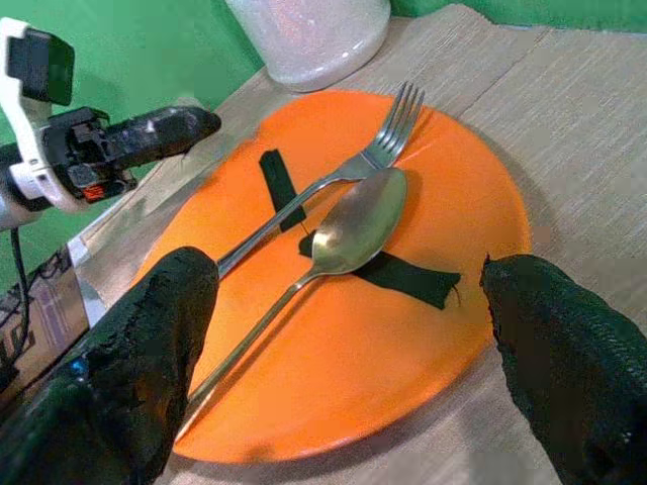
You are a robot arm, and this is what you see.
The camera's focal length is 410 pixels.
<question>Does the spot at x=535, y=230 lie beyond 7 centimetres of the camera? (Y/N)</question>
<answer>Y</answer>
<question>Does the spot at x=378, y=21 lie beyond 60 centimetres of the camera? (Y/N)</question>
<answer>N</answer>
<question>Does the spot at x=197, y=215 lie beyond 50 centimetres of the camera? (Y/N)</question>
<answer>N</answer>
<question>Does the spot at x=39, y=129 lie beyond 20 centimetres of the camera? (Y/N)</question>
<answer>Y</answer>
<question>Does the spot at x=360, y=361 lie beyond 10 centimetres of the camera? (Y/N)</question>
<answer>Y</answer>
